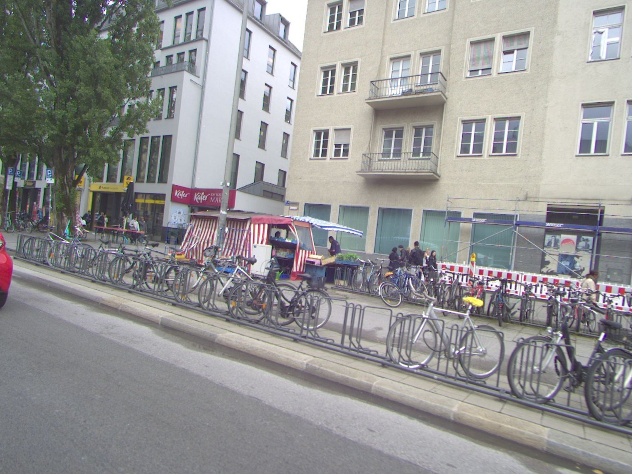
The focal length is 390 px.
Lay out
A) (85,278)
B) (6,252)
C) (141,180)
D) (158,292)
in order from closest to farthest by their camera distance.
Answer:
(6,252)
(158,292)
(85,278)
(141,180)

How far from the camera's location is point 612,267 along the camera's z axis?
50.7 ft

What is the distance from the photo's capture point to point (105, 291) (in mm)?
7799

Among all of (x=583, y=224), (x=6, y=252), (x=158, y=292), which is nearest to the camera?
(x=6, y=252)

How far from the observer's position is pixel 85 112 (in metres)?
19.1

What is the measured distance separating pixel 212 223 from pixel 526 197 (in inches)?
551

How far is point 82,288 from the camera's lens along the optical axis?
25.9 ft

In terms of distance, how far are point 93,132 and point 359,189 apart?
13.7 metres

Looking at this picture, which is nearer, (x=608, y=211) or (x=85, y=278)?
(x=85, y=278)

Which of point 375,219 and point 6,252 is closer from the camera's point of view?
point 6,252

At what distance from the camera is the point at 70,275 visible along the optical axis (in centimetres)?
941

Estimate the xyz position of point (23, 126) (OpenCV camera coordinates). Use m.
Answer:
(-15.36, -5.56, 21.68)

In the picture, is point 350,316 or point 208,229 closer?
point 350,316

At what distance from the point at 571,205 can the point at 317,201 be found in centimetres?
1360

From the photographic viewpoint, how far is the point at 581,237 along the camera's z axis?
636 inches

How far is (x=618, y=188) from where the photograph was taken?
15.6 meters

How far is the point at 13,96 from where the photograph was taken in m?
17.9

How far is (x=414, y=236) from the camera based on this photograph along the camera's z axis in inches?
807

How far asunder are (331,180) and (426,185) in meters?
5.95

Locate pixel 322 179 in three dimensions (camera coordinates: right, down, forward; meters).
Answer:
(0.44, -3.42, 24.17)

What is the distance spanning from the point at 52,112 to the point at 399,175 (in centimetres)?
1685

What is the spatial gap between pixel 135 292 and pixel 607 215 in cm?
1674

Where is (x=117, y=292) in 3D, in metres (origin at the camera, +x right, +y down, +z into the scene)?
(-3.87, 1.05, 7.85)
